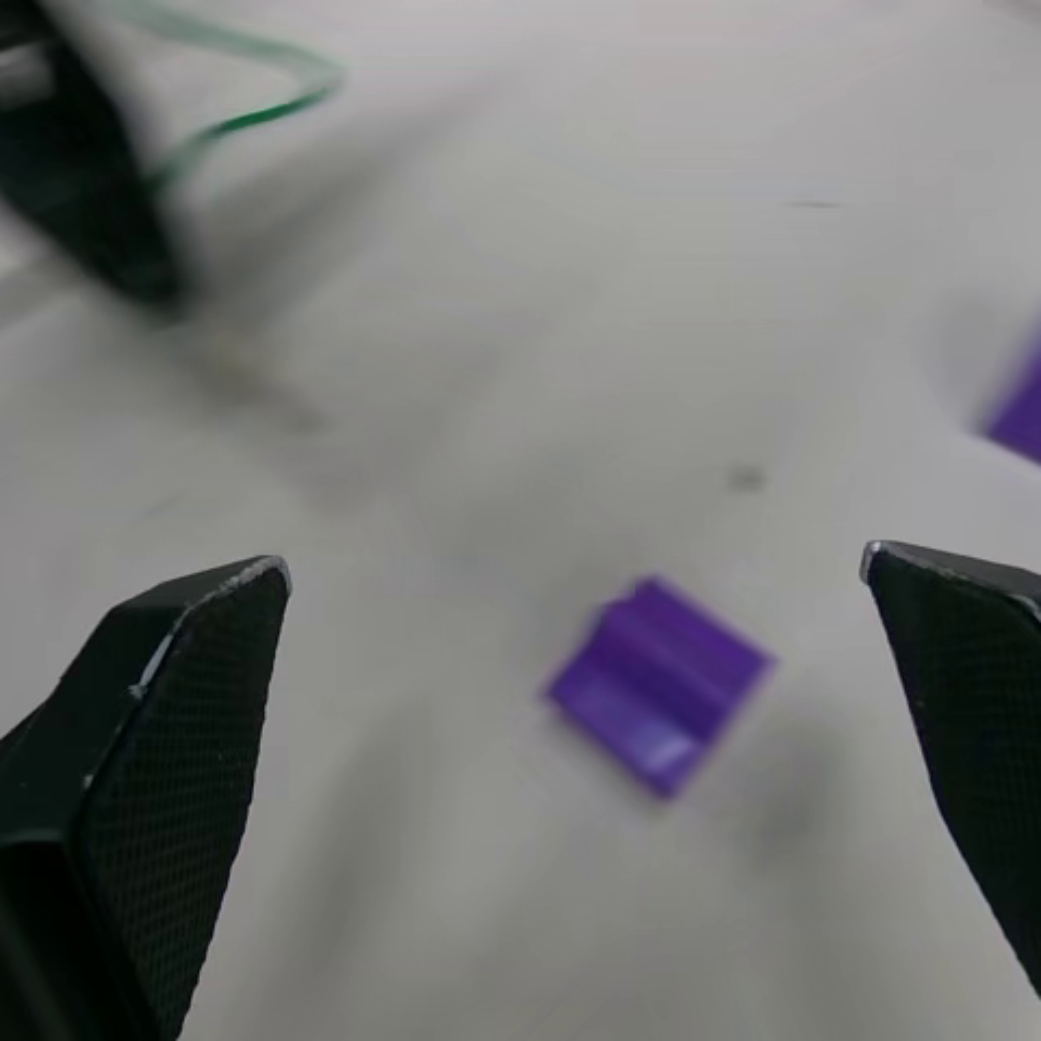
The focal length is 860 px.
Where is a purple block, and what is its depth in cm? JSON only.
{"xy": [658, 682], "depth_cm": 16.0}
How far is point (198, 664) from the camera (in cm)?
7.4
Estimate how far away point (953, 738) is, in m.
0.085
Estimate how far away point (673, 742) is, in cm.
15.8
